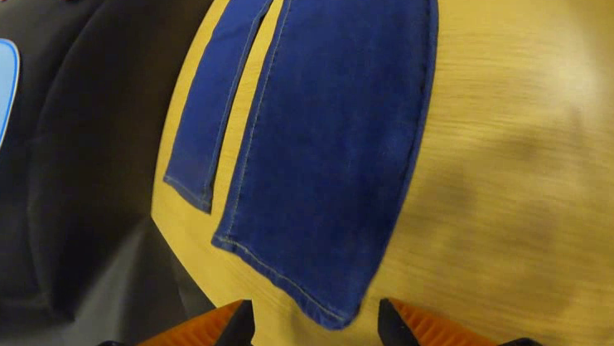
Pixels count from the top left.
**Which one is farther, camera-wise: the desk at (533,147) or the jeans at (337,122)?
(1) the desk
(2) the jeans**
(2) the jeans

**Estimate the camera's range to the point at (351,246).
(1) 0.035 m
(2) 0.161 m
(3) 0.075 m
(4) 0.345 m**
(2) 0.161 m

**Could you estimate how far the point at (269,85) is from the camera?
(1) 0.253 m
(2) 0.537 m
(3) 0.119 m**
(1) 0.253 m

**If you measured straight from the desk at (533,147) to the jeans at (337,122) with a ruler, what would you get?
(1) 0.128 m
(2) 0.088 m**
(1) 0.128 m

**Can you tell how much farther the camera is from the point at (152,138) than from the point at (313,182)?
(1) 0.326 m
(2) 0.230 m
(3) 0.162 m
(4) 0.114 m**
(1) 0.326 m

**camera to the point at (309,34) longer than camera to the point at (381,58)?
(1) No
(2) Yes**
(2) Yes

